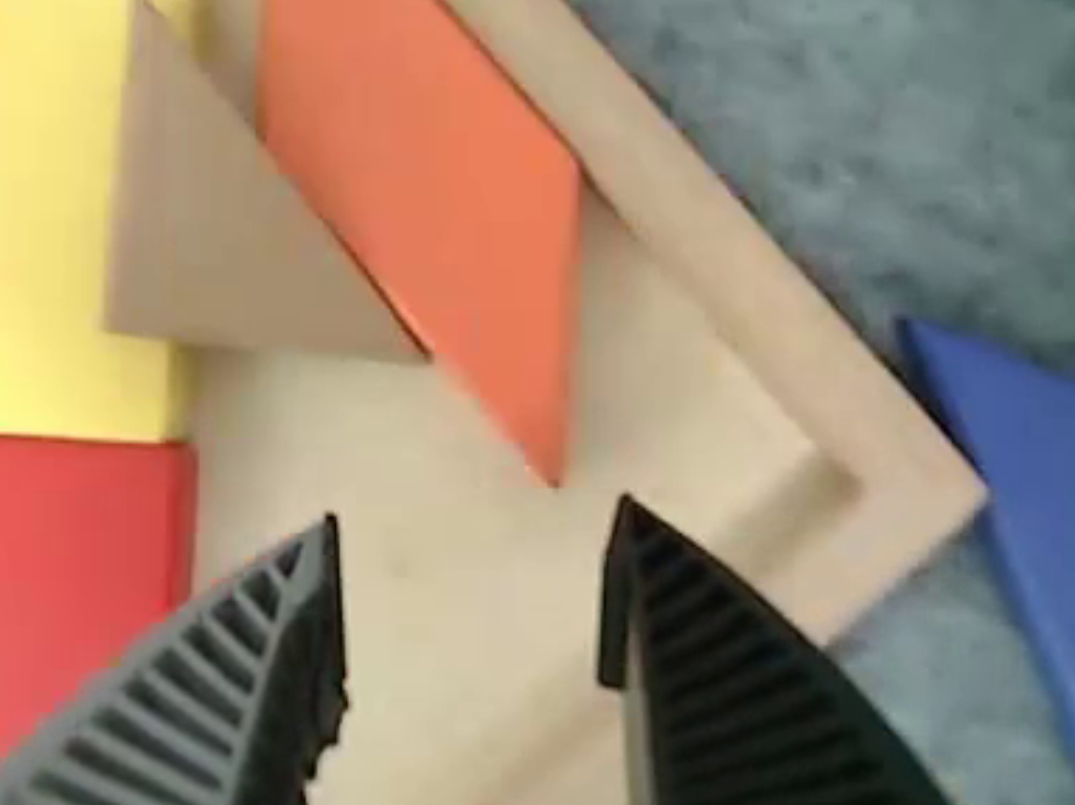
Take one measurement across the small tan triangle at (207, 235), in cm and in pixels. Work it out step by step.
Real size ≈ 2.5 cm
Opposite edges: (104, 316), (284, 177)
Apparent size = sqrt((284 - 104)^2 + (316 - 177)^2) = 227 px
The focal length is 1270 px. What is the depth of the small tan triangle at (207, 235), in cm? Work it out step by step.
Depth = focal length * real size / apparent size = 1270 * 2.5 / 227 = 14.0 cm
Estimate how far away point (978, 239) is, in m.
0.148
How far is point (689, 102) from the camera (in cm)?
14.8
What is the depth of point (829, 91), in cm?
14.7
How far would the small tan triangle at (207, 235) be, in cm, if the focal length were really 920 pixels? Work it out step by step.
Depth = focal length * real size / apparent size = 920 * 2.5 / 227 = 10.1 cm
